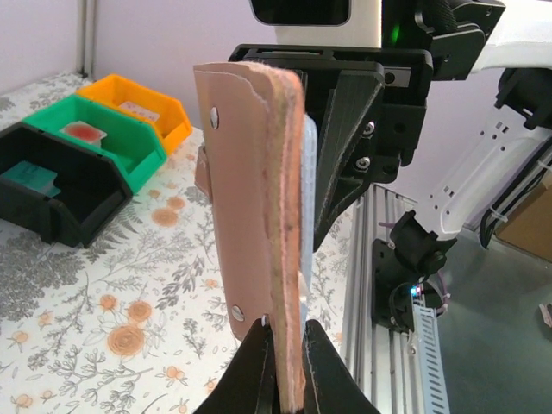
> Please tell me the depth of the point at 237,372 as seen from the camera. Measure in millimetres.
Around 65 millimetres.
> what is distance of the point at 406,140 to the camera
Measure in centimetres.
Around 19.9 centimetres.
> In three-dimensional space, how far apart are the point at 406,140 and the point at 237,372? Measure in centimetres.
Around 16.7 centimetres.
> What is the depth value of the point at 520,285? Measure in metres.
Around 0.794 metres.
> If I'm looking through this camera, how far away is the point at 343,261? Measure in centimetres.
Around 66.4 centimetres.
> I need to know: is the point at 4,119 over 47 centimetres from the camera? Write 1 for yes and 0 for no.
1
